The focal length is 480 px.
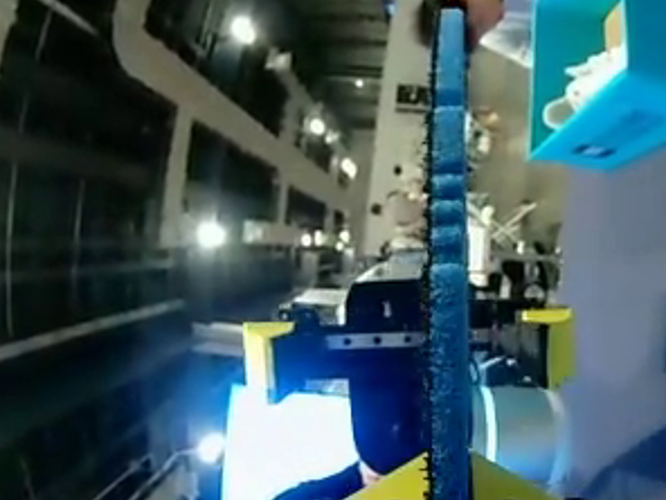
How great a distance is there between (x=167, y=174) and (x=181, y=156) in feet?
1.170

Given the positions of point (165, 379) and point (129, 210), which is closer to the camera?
point (129, 210)

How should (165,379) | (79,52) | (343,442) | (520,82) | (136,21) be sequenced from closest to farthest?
(343,442) → (520,82) → (79,52) → (136,21) → (165,379)

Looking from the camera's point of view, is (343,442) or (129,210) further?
(129,210)

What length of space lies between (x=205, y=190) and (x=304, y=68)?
107.35 inches

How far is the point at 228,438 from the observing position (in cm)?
191.2

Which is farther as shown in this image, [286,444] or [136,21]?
[136,21]

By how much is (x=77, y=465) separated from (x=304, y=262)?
4743 millimetres

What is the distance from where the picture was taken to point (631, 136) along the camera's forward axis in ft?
1.594

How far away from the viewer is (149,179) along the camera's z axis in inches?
246.47

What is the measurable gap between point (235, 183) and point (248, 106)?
1323 mm

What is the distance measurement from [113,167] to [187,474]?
4.691 m

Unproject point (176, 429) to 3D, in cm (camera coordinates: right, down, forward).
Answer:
(-255.6, 265.7, 674.5)

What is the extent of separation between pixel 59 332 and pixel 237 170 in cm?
388.1

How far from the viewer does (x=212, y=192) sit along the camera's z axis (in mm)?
7292

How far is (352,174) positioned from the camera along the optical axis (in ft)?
25.770

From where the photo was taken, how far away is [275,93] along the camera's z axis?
26.140 ft

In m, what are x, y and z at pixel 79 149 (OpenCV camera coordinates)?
(-3.196, -1.234, 5.188)

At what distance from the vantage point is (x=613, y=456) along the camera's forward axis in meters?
0.547

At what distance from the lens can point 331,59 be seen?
775.0 cm

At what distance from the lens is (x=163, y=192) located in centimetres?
647.9

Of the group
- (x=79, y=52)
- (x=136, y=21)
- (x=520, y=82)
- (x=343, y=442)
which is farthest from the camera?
(x=136, y=21)

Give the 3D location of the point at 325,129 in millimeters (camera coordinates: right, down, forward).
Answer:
(-188, -2026, 7885)
